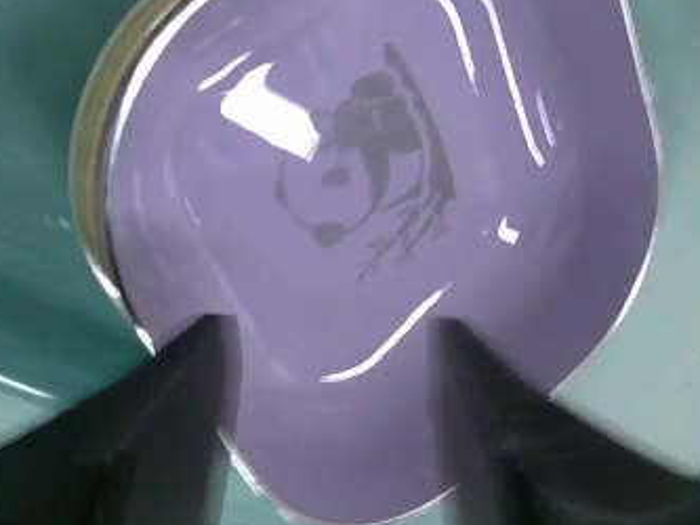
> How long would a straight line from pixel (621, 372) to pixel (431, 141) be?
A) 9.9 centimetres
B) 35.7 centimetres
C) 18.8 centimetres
C
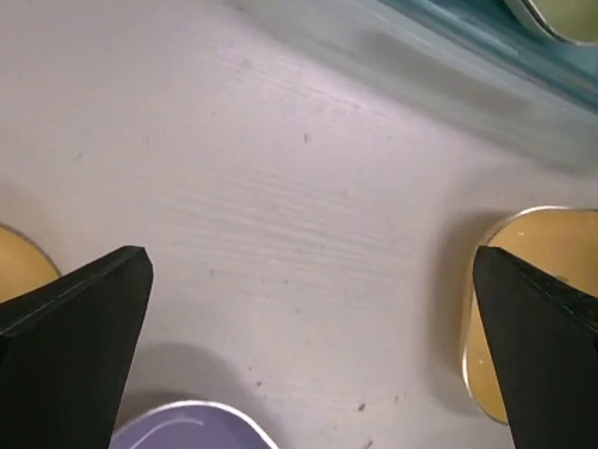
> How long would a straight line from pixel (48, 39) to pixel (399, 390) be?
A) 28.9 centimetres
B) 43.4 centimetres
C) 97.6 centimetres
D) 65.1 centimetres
A
